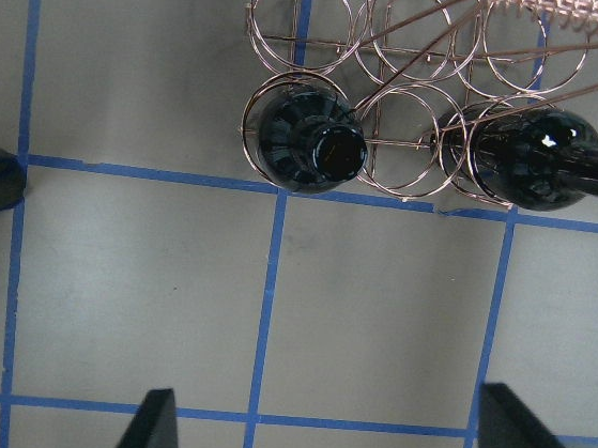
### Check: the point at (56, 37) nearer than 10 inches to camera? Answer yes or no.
no

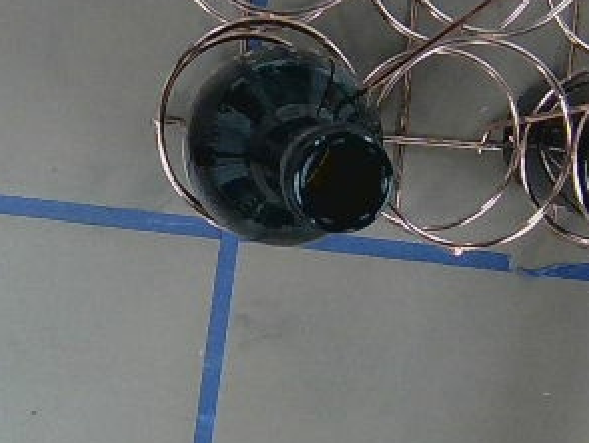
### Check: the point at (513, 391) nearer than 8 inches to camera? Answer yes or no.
no

